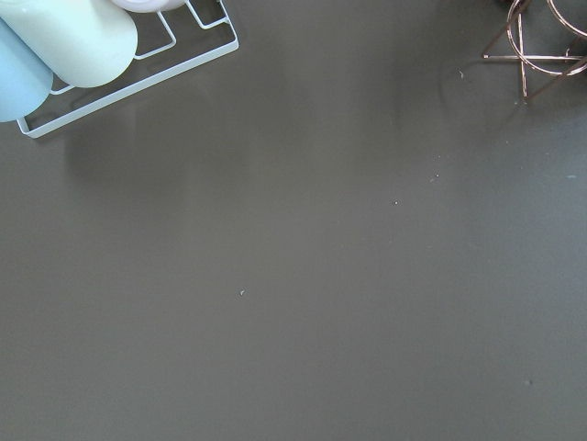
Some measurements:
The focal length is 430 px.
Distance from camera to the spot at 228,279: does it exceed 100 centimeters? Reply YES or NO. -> NO
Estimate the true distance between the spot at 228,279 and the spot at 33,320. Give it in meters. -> 0.193
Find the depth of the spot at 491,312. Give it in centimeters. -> 40.8
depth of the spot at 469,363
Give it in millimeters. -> 404
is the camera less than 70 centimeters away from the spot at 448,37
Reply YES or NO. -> YES
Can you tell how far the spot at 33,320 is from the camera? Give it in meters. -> 0.413
